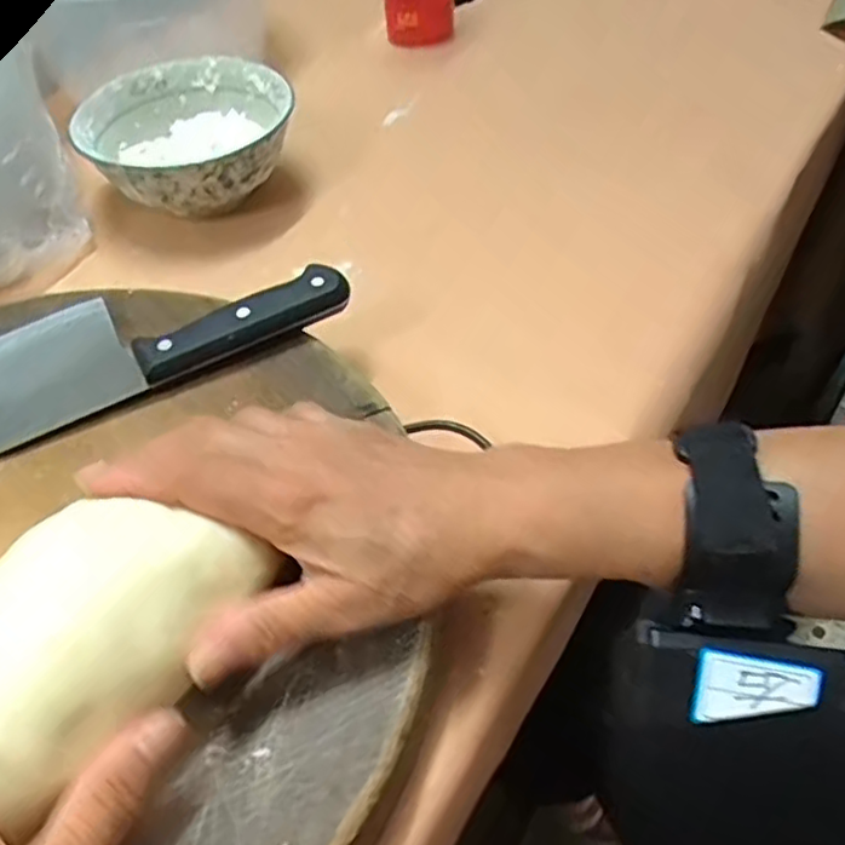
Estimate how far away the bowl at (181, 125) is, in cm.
54.9
